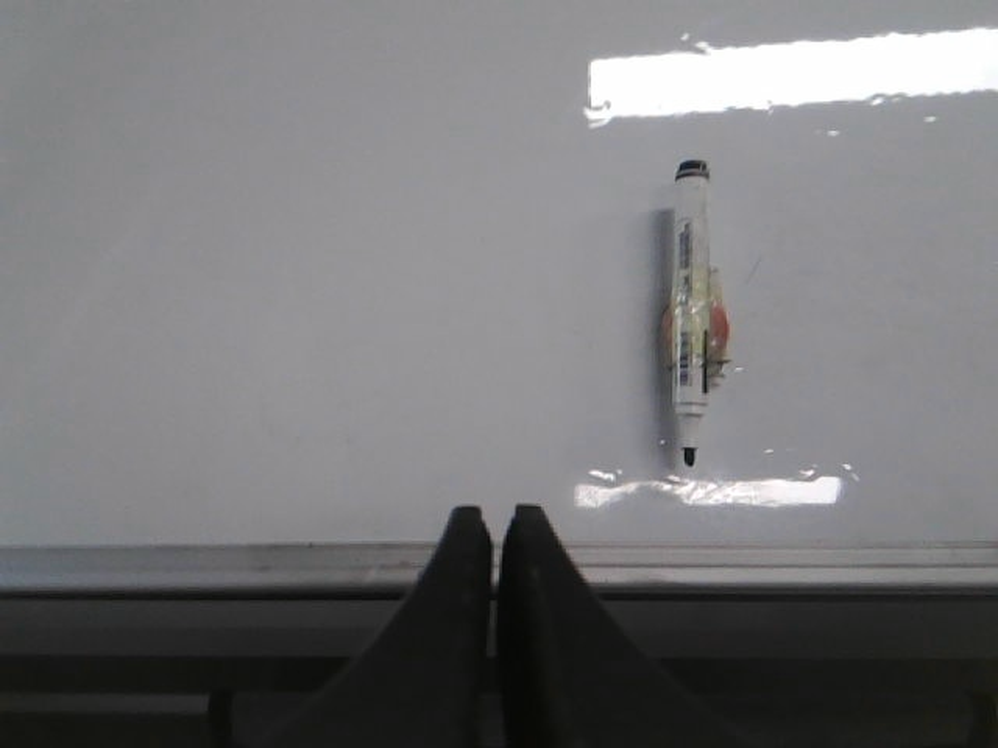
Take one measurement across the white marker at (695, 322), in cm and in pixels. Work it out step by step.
Actual size ≈ 12.8 cm
Endpoints: (695, 161), (695, 449)
Size in the image = 449 - 161 = 288 px
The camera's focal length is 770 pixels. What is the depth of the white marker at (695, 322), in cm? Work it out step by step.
Distance from the camera = focal length * actual size / size in the image = 770 * 12.8 / 288 = 34.2 cm
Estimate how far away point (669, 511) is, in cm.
34.2
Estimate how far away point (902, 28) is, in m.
0.39
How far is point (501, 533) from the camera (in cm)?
10.1
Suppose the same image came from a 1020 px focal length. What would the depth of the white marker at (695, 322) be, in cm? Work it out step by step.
Distance from the camera = focal length * actual size / size in the image = 1020 * 12.8 / 288 = 45.3 cm
